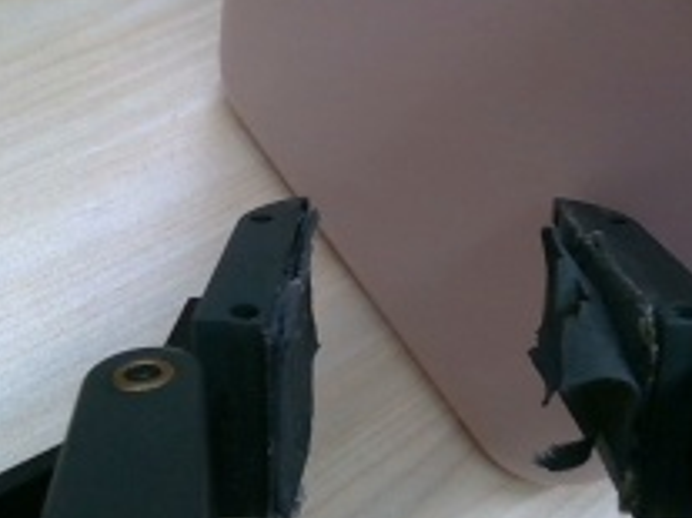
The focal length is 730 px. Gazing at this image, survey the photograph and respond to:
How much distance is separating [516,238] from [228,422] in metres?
0.055

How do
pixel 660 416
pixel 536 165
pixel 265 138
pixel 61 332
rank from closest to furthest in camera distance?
pixel 660 416 → pixel 536 165 → pixel 61 332 → pixel 265 138

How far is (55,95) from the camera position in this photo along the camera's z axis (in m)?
0.192

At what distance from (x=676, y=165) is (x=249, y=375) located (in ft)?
0.202

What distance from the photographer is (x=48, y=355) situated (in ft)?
0.526

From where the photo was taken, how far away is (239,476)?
0.079 m

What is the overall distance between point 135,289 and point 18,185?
0.040m

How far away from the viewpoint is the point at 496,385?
15.2 centimetres

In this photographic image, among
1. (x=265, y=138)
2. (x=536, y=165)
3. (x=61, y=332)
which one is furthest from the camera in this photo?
(x=265, y=138)

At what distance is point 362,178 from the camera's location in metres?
0.158

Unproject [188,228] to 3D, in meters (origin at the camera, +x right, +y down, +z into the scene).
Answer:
(-0.039, -0.008, 0.182)

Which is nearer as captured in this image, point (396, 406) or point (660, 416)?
point (660, 416)

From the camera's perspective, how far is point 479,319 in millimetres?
147

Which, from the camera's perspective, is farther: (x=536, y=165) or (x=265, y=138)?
(x=265, y=138)

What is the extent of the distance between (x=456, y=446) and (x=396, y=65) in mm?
89

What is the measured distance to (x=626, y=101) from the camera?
96 mm

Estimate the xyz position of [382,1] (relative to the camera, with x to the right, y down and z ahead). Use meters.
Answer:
(0.006, -0.045, 0.125)

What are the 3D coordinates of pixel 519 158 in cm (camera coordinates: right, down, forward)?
(2.7, -1.6, 11.1)

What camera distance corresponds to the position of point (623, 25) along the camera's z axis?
0.295ft

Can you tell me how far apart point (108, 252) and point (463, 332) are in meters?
0.085

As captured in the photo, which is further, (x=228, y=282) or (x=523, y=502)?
(x=523, y=502)

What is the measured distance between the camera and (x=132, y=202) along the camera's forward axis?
0.182 metres
